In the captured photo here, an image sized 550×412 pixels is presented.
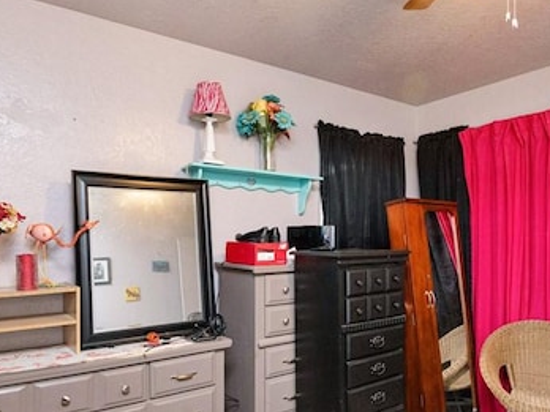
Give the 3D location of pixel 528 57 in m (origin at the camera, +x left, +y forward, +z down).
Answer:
(-1.65, 2.78, -0.95)

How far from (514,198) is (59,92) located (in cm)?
286

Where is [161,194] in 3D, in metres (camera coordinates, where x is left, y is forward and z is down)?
(0.60, 2.48, -0.05)

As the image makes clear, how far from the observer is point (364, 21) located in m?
2.40

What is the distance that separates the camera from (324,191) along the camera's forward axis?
3.22 metres

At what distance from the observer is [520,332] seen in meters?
2.65

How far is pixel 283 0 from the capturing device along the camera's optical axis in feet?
7.36

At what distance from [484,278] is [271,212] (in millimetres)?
1654

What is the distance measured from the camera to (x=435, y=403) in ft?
8.81

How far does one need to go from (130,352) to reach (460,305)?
229 centimetres

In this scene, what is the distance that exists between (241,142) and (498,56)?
1.74 metres

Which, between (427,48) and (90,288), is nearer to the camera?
(90,288)

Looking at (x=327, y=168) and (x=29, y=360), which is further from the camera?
(x=327, y=168)

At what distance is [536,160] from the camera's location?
2.86m

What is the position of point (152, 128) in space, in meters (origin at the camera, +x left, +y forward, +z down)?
(0.68, 2.63, -0.43)

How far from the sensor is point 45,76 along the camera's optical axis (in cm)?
238

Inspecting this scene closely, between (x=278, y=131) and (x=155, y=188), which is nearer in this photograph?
(x=155, y=188)

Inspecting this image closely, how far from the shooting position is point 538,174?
284 centimetres

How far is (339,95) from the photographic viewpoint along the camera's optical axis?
3.39 m

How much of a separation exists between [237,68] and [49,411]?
7.06ft

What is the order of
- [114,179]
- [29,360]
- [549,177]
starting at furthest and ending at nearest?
[549,177], [114,179], [29,360]

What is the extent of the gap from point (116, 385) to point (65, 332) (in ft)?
1.54

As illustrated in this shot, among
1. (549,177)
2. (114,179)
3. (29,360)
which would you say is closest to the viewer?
(29,360)
